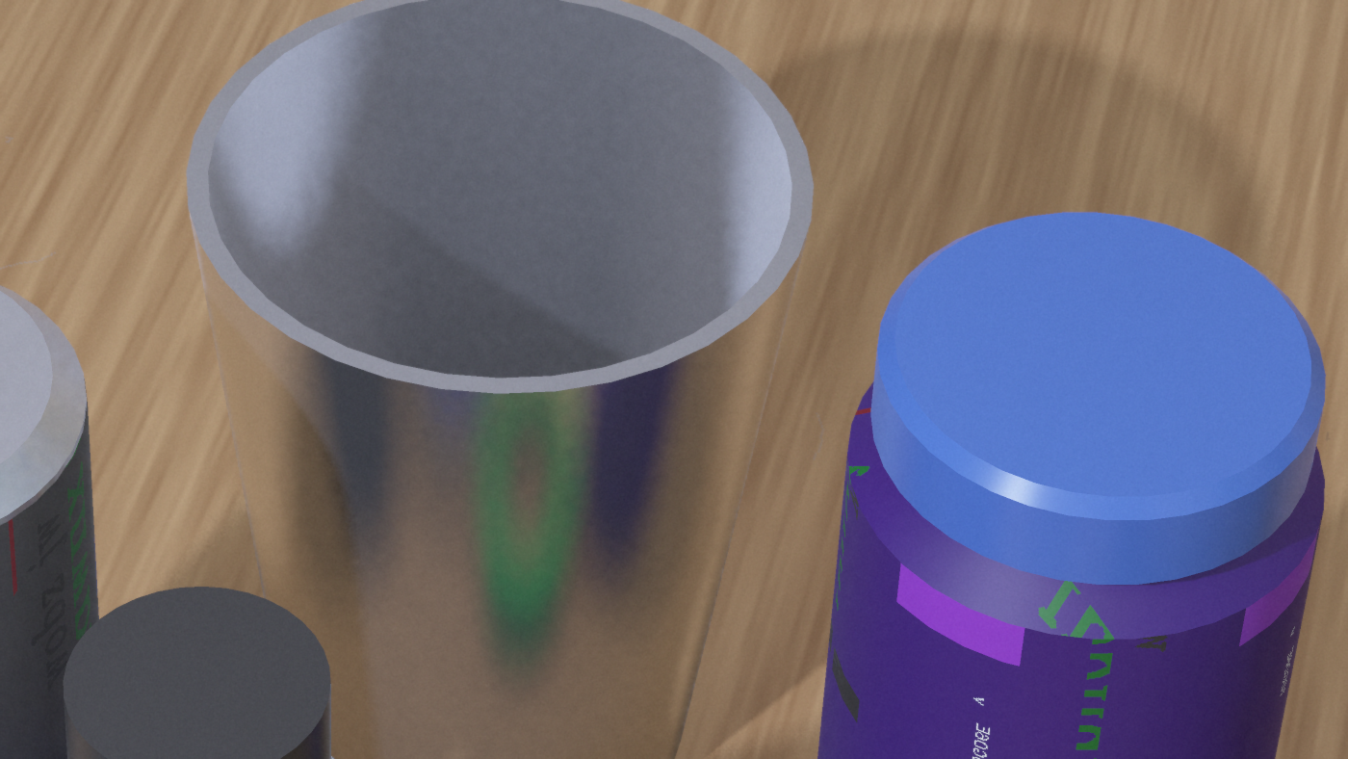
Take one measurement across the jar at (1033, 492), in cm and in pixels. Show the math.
Actual size ≈ 5.9 cm
Opposite edges: (846, 474), (1320, 521)
Size in pixels = sqrt((1320 - 846)^2 + (521 - 474)^2) = 476 px
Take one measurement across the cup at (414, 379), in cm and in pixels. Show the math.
Actual size ≈ 7.7 cm
Opposite edges: (221, 379), (770, 379)
Size in pixels = 770 - 221 = 549 px
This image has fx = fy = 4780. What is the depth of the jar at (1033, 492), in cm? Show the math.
Distance from the camera = focal length * actual size / size in pixels = 4780 * 5.9 / 476 = 59.2 cm
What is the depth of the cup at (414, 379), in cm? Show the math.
Distance from the camera = focal length * actual size / size in pixels = 4780 * 7.7 / 549 = 67.0 cm
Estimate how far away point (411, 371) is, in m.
0.63
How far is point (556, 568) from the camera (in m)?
0.66
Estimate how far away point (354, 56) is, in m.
0.69
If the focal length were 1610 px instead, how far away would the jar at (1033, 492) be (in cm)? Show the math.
Distance from the camera = focal length * actual size / size in pixels = 1610 * 5.9 / 476 = 20.0 cm
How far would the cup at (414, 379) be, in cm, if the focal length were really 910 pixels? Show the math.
Distance from the camera = focal length * actual size / size in pixels = 910 * 7.7 / 549 = 12.8 cm
